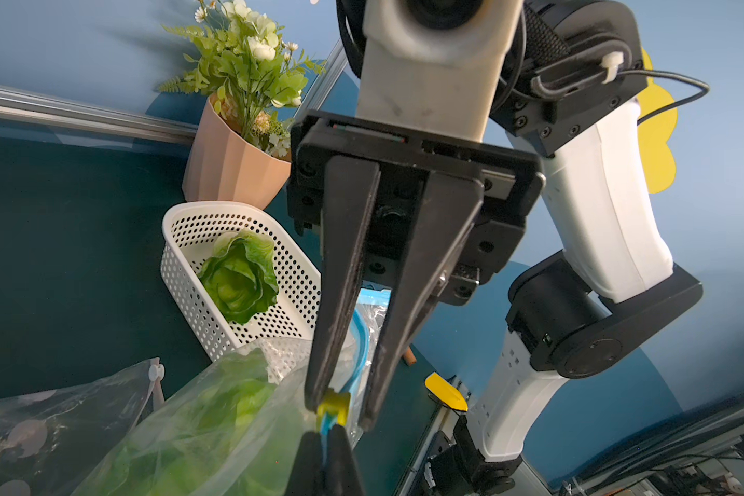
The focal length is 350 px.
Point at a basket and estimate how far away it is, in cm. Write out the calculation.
Location: (194, 222)
Edges: (168, 288), (307, 258)
Apparent span = √((307 − 168)² + (288 − 258)²) = 142 px
True span ≈ 23.4 cm
Depth = focal length × true span ÷ apparent span = 350 × 23.4 ÷ 142 = 57.7 cm
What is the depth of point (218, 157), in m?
0.57
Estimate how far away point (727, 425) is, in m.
0.60
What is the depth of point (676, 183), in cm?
60.7
